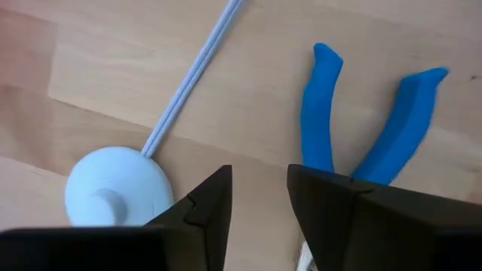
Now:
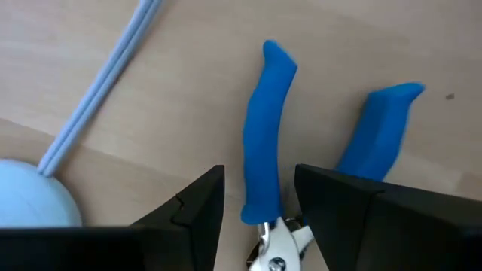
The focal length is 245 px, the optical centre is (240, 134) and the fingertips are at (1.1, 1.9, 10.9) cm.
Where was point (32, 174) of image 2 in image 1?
[137, 157]
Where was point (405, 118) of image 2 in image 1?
[433, 100]
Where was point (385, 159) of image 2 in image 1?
[414, 137]
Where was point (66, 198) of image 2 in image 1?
[162, 173]
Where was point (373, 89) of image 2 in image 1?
[407, 75]
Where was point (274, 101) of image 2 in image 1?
[324, 93]
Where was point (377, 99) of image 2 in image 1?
[409, 84]
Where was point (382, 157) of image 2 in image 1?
[412, 135]
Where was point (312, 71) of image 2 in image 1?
[356, 63]
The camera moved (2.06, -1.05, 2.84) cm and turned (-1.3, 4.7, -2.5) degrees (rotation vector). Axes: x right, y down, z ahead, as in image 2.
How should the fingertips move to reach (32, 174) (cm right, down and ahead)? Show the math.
Match in image 1: (137, 157)
Lens distortion: small
Corrected for the turn = (137, 157) rotated by (1.3, -4.7, 2.5) degrees = (112, 147)
Shift in x = 112 − 32 = 80 px
Pixels from centre = 112 − 240 = -128 px
Depth = (focal length × move right − pixels from centre × move ahead) / shift = (245 × 2.06 − (-128) × 2.84) / 80 = (504.7 − (-363.52)) / 80 = 868.22 / 80 = 10.9 cm
Right of the camera = (x − centre x) × depth / focal length = (32 − 240) × 10.9 / 245 = -9.3 cm
Down from the camera = (y − centre y) × depth / focal length = (174 − 134) × 10.9 / 245 = 1.8 cm
Offset = (right, down, depth) − fingertips = (-9.3, 1.8, 10.9) − (1.1, 1.9, 10.9) = (-10.4, -0.1, 0.0) cm
If I closed now, would that point be between the fingertips? no
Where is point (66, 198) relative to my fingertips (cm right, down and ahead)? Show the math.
Match in image 1: (162, 173)
Lens distortion: small
Corrected for the turn = (162, 173) rotated by (1.3, -4.7, 2.5) degrees = (138, 164)
Shift in x = 138 − 66 = 72 px
Pixels from centre = 138 − 240 = -102 px
Depth = (focal length × move right − pixels from centre × move ahead) / shift = (245 × 2.06 − (-102) × 2.84) / 72 = (504.7 − (-289.68)) / 72 = 794.38 / 72 = 11.0 cm
Right of the camera = (x − centre x) × depth / focal length = (66 − 240) × 11.0 / 245 = -7.8 cm
Down from the camera = (y − centre y) × depth / focal length = (198 − 134) × 11.0 / 245 = 2.9 cm
Offset = (right, down, depth) − fingertips = (-7.8, 2.9, 11.0) − (1.1, 1.9, 10.9) = (-8.9, 1.0, 0.1) cm
If I closed now, would that point be between the fingertips? no
